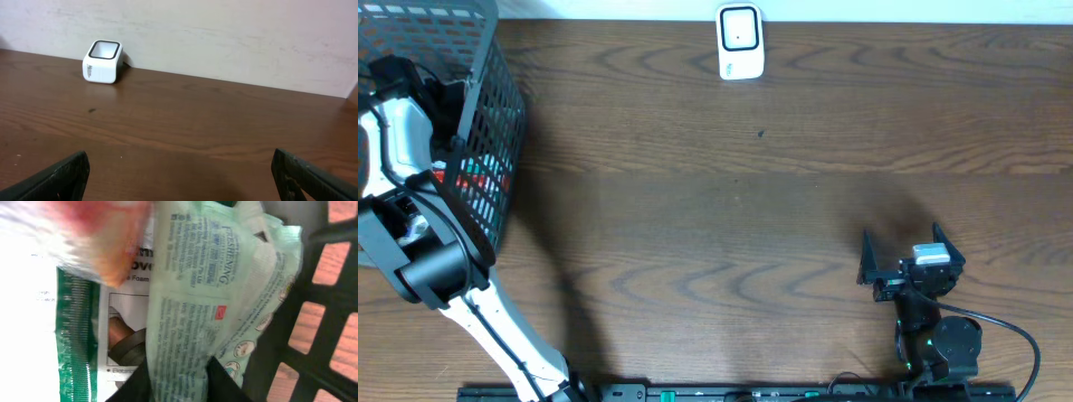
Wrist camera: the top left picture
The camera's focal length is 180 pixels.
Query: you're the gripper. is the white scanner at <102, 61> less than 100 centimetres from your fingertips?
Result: yes
